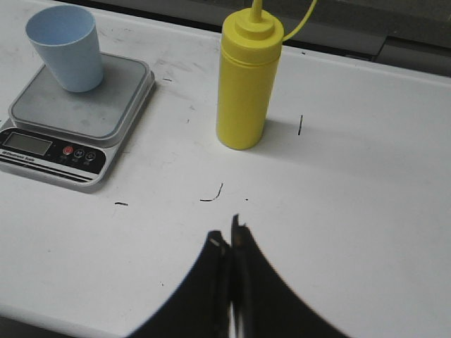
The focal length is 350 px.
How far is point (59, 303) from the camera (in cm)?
34.6
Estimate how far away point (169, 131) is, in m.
0.474
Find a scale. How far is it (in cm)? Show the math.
Position in the image: (63, 137)
Edge pixels: (21, 92), (125, 140)
Apparent size = √((125 − 21)² + (140 − 92)²) = 115 px
Physical size ≈ 14.8 cm
Depth = focal length × physical size ÷ apparent size = 350 × 14.8 ÷ 115 = 45.0 cm
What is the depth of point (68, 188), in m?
0.416
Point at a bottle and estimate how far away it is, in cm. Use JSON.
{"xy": [252, 33], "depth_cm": 32.6}
